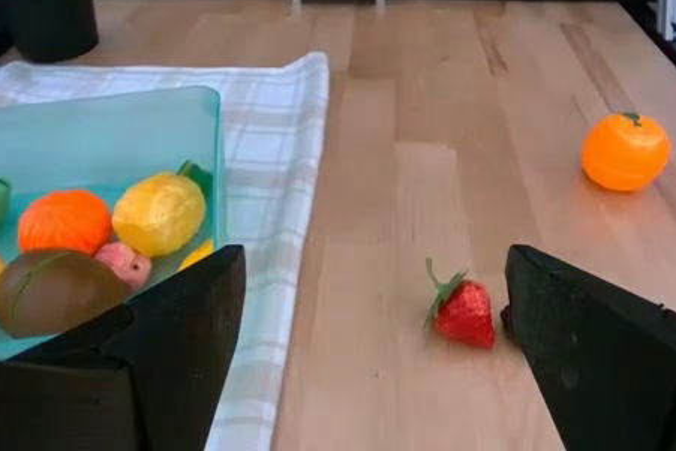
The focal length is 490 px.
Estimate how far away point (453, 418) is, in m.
0.231
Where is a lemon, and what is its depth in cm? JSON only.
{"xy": [161, 206], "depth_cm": 27.8}
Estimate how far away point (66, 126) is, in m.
0.334
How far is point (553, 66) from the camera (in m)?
0.485
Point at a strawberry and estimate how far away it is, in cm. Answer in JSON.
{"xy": [460, 316], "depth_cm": 25.0}
